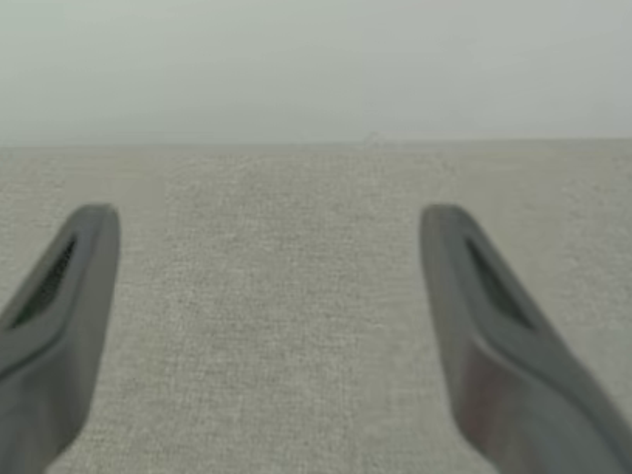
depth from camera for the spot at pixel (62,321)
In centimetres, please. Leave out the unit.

8.4

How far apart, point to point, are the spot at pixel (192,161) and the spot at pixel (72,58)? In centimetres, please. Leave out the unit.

26.1

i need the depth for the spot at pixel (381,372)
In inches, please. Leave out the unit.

12.5

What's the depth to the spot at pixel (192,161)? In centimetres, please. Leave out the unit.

48.6

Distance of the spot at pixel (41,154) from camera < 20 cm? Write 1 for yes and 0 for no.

0

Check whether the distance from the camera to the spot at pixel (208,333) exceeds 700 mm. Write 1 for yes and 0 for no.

0

